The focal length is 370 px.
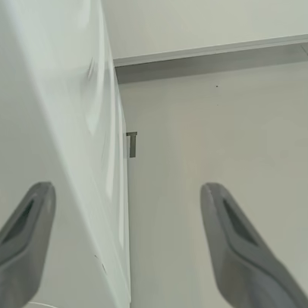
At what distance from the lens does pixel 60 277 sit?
1.132 ft

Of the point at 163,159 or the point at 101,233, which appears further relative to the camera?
the point at 163,159

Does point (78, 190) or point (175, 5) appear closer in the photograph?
point (78, 190)

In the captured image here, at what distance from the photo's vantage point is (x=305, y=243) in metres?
0.56

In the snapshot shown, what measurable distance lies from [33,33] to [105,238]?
0.713 feet

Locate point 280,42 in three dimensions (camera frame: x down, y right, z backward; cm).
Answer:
(-24.9, 27.8, -89.2)

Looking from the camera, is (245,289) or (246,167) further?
(246,167)

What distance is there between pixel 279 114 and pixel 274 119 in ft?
0.08

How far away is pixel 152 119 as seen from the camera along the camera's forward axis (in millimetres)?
839

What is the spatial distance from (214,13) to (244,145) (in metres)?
0.30

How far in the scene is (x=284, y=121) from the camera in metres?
0.79

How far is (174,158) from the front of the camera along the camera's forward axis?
2.413 ft

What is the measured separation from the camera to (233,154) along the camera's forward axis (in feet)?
2.39

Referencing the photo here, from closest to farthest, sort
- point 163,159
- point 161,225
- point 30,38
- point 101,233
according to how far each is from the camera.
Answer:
1. point 30,38
2. point 101,233
3. point 161,225
4. point 163,159

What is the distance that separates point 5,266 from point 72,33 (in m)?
0.30

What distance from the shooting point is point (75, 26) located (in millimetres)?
370

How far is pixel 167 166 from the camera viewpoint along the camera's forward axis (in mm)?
719

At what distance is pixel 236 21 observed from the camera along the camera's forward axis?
0.85 m

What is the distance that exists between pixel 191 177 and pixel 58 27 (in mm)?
448

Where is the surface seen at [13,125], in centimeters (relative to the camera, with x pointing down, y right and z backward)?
(-1.9, -9.0, -23.2)

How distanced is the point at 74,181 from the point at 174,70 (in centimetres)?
76.9

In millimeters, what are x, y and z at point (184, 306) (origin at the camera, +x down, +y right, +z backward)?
(204, 40, -496)

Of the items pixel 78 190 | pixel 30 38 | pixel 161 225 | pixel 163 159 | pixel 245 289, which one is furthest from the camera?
pixel 163 159
